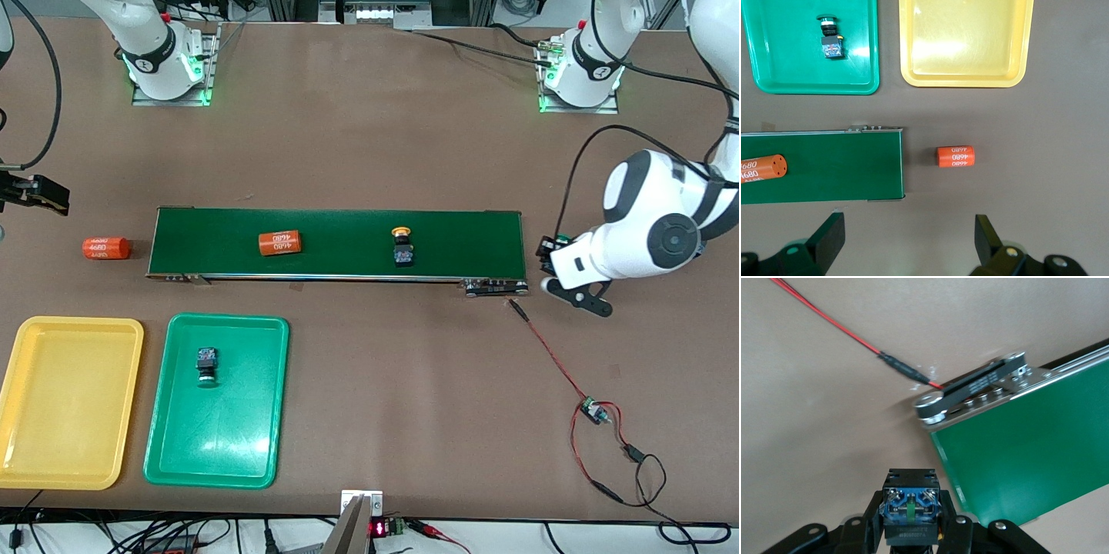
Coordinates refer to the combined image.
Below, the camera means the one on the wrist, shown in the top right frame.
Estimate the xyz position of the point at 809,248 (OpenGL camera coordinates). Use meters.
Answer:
(-0.060, -0.056, -0.113)

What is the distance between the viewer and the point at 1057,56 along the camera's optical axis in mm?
493

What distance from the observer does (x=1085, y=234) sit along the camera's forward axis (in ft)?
2.05

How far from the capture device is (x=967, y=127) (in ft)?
1.72

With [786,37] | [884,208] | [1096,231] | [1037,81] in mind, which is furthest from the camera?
[1096,231]

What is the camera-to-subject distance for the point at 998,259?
0.10 m

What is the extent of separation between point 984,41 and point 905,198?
41.3cm

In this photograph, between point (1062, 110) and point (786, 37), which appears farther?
point (1062, 110)

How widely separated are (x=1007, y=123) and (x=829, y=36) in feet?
1.41

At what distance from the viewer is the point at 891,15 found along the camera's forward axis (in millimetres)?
454

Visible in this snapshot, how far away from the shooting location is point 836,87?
18.57 inches

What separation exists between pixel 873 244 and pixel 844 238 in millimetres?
503

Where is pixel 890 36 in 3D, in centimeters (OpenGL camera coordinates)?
(-7.5, 21.6, -46.4)

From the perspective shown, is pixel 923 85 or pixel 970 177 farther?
pixel 970 177

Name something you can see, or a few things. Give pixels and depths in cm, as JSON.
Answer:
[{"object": "button", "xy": [831, 42], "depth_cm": 43.4}]

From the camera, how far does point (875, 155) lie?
46.0 centimetres

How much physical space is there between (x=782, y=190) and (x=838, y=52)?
0.31 metres

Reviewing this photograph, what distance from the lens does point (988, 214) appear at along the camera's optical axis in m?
0.59
